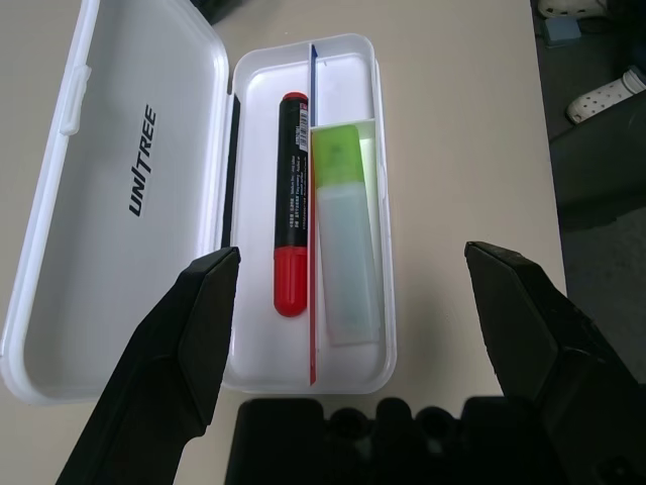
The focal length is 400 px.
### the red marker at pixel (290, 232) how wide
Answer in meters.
0.016

